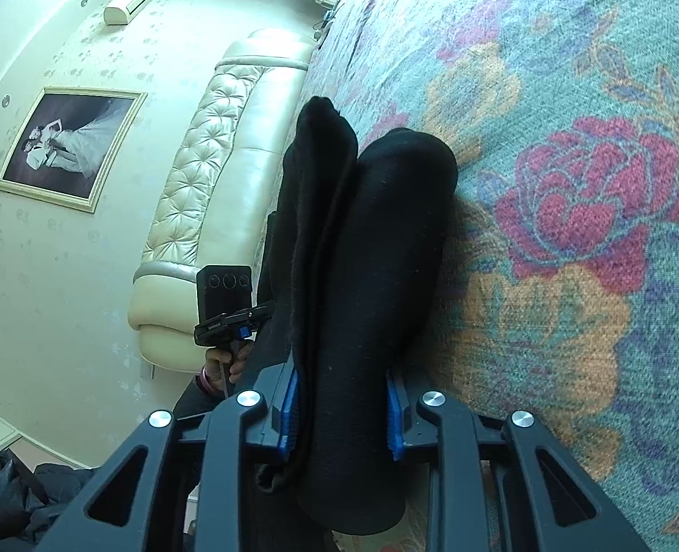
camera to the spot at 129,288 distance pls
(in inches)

52.0

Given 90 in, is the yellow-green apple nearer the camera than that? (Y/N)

Not in frame.

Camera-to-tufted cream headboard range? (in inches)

49.0

